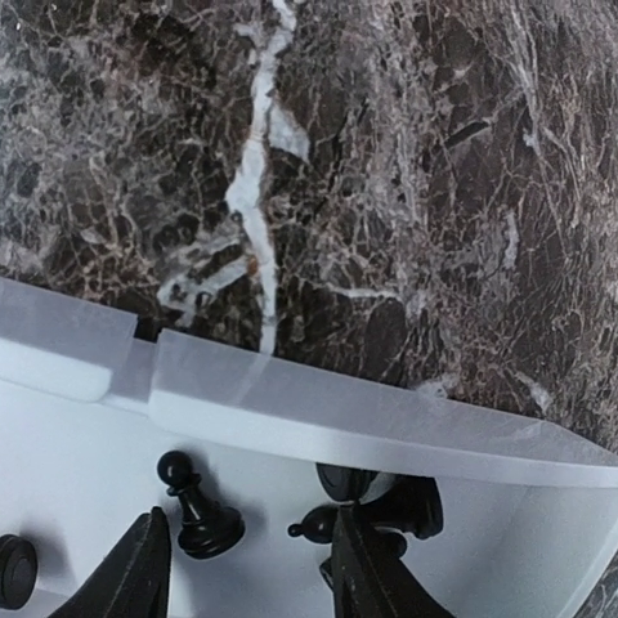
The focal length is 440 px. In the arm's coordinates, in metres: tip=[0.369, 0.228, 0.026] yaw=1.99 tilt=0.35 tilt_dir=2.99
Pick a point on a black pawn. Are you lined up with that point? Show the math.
Black pawn: at (211, 527)
Where the gripper would land: (245, 517)
Offset right in the picture ≈ -0.010 m
Offset up in the picture ≈ 0.005 m, ignoring height (the point only appears below the landing spot because of the viewpoint)
Picture right, in the arm's axes = (cos(yaw), sin(yaw)) = (cos(1.99), sin(1.99)) = (-0.407, 0.913)
Picture up, in the arm's axes = (-sin(yaw), cos(yaw)) = (-0.913, -0.407)
Move = offset right * picture right + offset up * picture up = -0.010 * (-0.407, 0.913) + 0.005 * (-0.913, -0.407) = (0.000, -0.011) m
New position = tip + move = (0.369, 0.228) + (0.000, -0.011) = (0.369, 0.217) m
Length of the move = sqrt(0.000^2 + (-0.011)^2) = 0.011 m
Lined up (within 0.02 m)? 0.011 < 0.02, so yes
